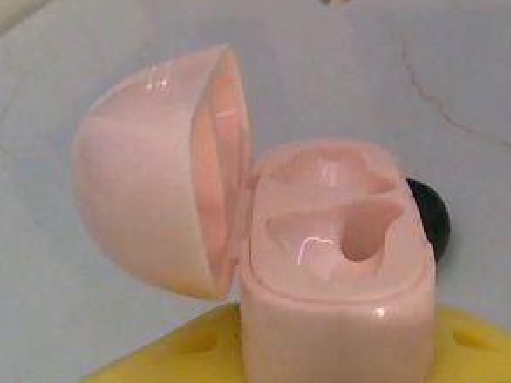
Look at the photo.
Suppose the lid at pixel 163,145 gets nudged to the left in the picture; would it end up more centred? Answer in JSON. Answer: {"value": "no"}
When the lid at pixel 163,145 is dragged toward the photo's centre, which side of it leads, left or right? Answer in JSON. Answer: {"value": "right"}
